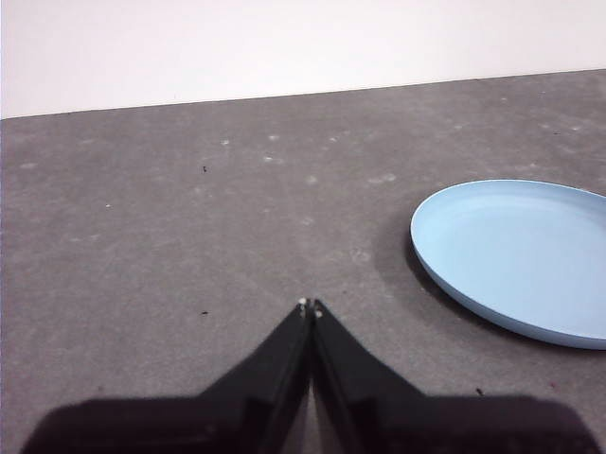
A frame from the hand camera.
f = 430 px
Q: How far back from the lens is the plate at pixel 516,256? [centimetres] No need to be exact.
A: I'd estimate 35 centimetres.
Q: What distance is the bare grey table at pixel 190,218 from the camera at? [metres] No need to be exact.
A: 0.41 metres.
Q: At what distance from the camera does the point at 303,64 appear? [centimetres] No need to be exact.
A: About 75 centimetres from the camera.
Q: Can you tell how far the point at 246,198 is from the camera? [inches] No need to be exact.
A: Maybe 18 inches.
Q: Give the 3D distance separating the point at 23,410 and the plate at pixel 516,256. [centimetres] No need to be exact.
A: Best guess: 35 centimetres.
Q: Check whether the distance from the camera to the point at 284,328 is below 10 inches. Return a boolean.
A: true
